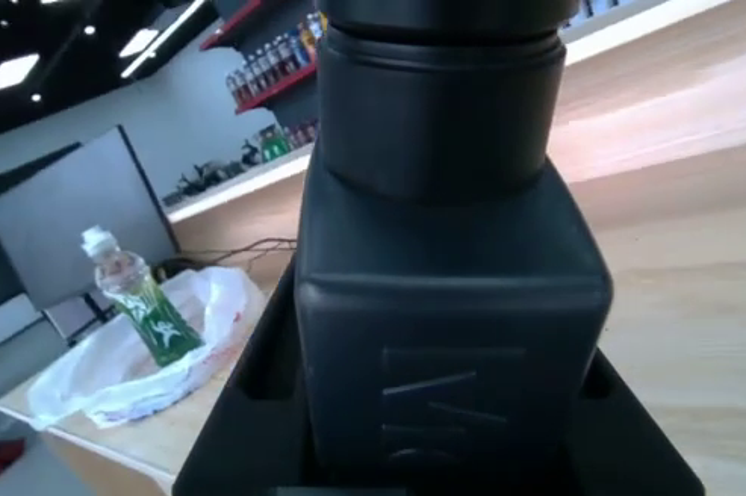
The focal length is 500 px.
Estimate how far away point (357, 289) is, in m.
0.056
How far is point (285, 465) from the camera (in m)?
0.070
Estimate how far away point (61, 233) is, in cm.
120.8
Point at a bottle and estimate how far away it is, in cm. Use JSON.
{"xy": [127, 286], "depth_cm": 68.7}
